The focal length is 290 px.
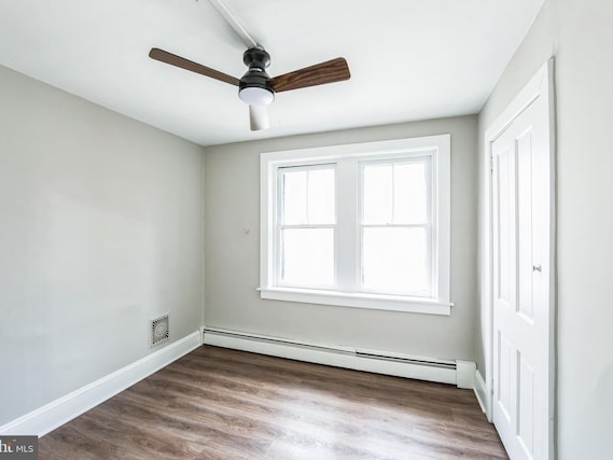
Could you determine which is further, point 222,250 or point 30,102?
point 222,250

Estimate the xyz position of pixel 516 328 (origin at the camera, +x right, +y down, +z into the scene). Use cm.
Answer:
(118, 55, 160)

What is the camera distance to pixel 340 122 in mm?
2690

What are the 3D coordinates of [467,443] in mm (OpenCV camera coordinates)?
(1033, 1374, 1834)

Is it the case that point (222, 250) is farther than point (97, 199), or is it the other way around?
point (222, 250)

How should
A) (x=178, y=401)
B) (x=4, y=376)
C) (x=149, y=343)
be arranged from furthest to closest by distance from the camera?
(x=149, y=343) → (x=178, y=401) → (x=4, y=376)

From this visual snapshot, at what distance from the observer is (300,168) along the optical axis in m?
3.22

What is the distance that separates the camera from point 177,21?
55.2 inches

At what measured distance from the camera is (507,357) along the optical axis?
177cm

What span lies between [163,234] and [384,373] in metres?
2.57

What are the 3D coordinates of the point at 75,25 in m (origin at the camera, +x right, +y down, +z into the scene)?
(-1.16, -1.03, 1.45)

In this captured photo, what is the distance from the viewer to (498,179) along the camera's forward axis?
76.1 inches

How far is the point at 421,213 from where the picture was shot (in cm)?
277

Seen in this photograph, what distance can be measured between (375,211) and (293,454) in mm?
2100

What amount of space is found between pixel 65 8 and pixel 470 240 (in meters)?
3.04

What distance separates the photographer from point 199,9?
133 centimetres

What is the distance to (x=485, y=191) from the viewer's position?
220 centimetres

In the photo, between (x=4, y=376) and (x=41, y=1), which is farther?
(x=4, y=376)

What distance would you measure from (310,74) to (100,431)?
2640 millimetres

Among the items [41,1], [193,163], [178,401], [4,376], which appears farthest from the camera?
[193,163]

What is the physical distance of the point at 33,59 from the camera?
1.73 m

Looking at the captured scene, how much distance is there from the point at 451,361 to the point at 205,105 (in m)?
3.05

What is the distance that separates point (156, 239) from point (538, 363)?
9.98ft
